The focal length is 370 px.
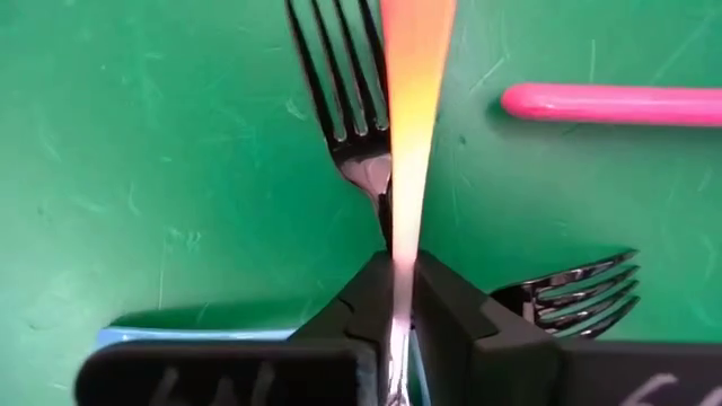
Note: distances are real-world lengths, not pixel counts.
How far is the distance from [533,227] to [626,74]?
0.048m

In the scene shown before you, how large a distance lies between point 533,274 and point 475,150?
0.138 ft

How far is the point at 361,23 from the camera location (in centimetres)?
9.8

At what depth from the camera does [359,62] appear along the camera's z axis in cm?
9.9

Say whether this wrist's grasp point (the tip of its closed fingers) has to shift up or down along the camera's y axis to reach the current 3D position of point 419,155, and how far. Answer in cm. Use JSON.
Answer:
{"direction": "up", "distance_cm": 3.1}

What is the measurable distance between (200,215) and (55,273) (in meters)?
0.056

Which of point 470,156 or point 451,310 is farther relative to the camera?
point 470,156

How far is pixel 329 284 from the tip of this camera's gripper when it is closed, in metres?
0.024

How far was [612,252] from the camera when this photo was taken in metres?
0.109

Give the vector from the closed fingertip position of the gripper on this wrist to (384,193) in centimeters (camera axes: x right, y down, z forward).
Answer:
(-0.6, -2.1, -0.6)

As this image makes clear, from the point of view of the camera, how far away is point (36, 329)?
12.6 centimetres

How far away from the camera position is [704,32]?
0.096 metres

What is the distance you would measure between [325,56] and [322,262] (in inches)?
2.36

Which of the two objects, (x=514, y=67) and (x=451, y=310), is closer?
(x=451, y=310)

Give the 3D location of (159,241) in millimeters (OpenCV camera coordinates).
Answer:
(-66, 12, 117)

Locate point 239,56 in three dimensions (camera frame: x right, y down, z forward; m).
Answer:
(-0.036, -0.042, 0.104)

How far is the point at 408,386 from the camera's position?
11.3 cm

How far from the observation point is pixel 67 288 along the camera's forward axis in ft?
0.400

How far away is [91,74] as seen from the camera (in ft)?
0.351

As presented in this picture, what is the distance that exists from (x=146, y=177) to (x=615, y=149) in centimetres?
13.9

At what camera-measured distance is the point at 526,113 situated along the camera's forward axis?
0.304 feet

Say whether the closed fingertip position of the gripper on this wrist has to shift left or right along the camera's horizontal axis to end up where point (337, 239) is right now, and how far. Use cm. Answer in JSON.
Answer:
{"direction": "left", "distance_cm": 2.0}

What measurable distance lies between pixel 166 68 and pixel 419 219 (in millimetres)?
84

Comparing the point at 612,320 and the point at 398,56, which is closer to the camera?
the point at 398,56

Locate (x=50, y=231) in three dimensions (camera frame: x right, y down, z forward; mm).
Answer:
(-103, 9, 118)
